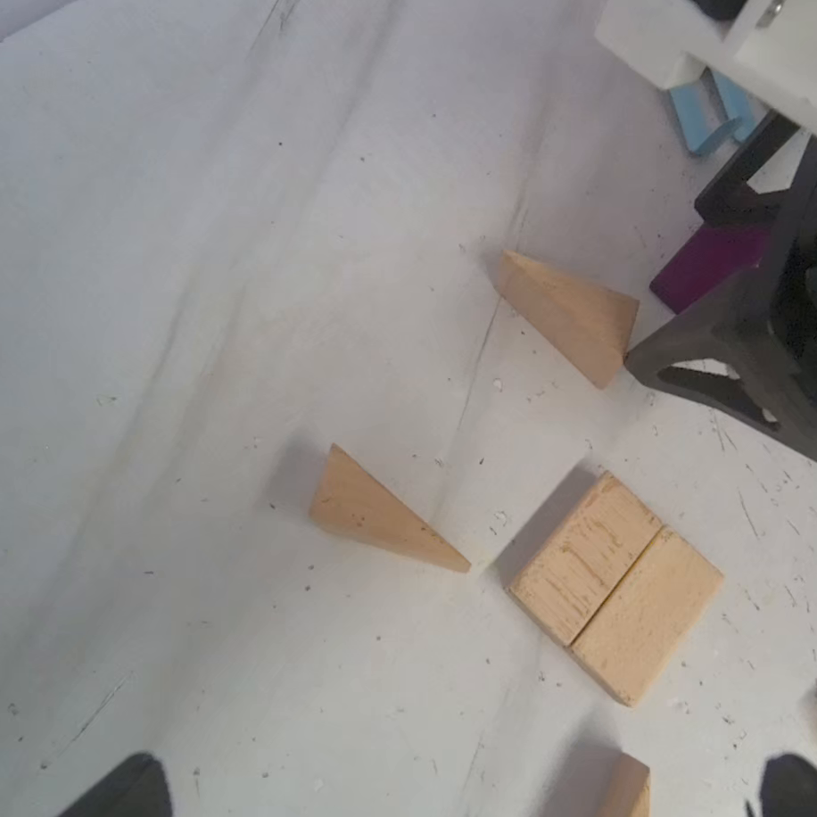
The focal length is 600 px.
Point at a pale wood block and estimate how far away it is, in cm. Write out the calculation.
Location: (601, 536)
Opposite edges: (535, 620), (636, 498)
Size in the image = √((636 - 535)² + (620 - 498)²) = 158 px
Real size ≈ 5.9 cm
Depth = focal length × real size / size in the image = 600 × 5.9 / 158 = 22.4 cm
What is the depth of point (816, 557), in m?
0.248
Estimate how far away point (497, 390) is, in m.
0.257
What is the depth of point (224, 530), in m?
0.235
